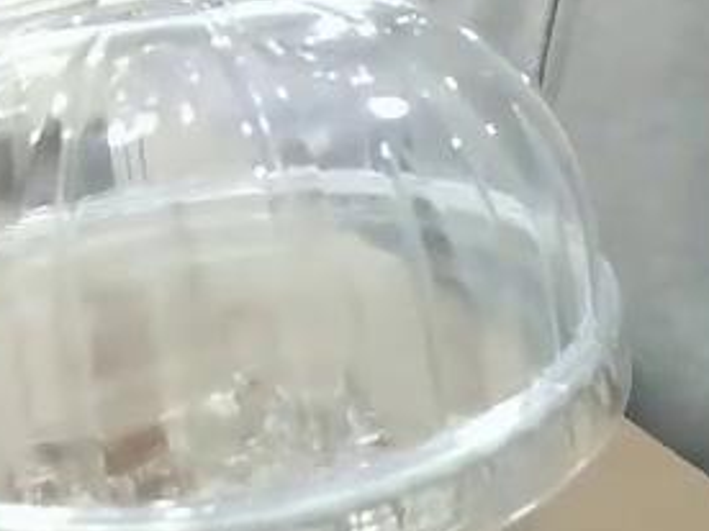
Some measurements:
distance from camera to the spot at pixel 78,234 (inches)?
2.9in

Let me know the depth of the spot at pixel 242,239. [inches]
3.0in

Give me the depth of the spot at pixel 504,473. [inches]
3.0in

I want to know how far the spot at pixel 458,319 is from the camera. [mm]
79mm

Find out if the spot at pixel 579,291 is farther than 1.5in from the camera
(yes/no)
yes

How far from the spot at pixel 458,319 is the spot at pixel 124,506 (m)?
0.032m

